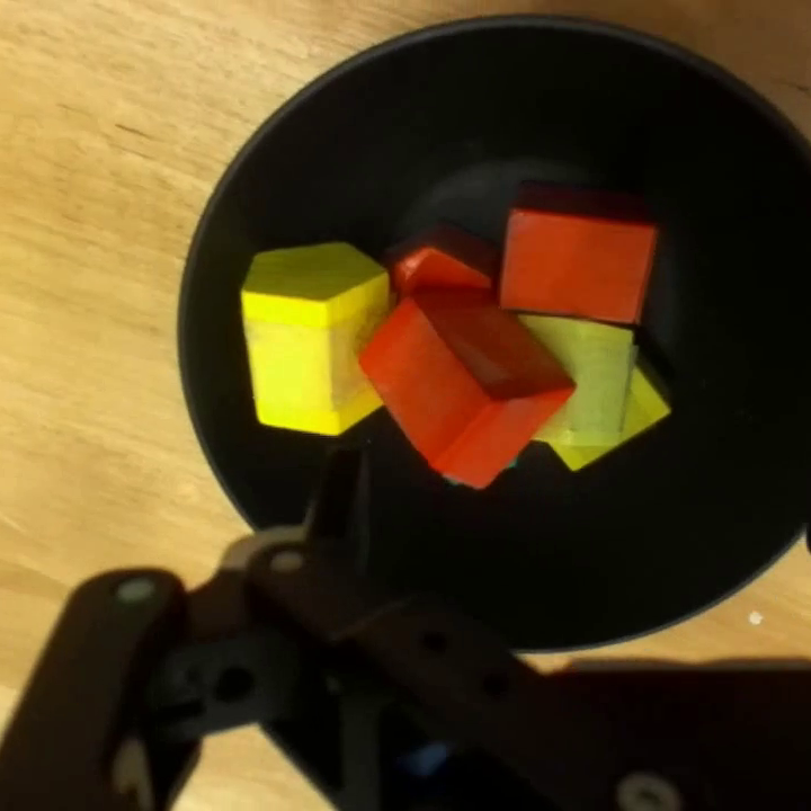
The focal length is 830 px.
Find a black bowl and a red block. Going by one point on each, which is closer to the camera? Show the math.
Black bowl: at (483, 105), depth ≈ 21.8 cm
Red block: at (473, 384), depth ≈ 19.4 cm
Compare the depths: 19.4 < 21.8
Closer: red block
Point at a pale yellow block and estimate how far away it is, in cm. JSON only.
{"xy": [594, 347], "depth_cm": 22.4}
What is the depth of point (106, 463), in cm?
31.2
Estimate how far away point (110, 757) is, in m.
0.08
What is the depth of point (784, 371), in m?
0.22
